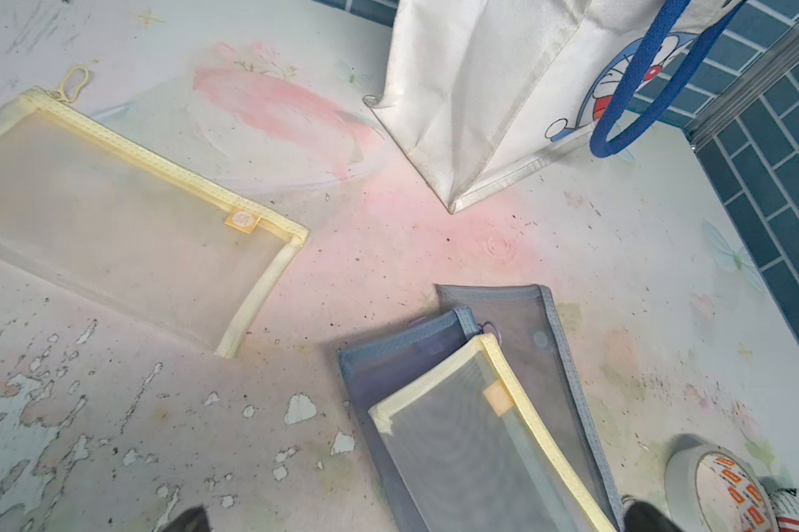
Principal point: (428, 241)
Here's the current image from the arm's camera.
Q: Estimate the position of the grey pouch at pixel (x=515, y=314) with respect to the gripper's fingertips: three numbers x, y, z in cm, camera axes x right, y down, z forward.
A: (8.9, -1.3, 28.9)
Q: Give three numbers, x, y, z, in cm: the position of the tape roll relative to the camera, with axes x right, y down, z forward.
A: (26.6, 18.2, 37.4)
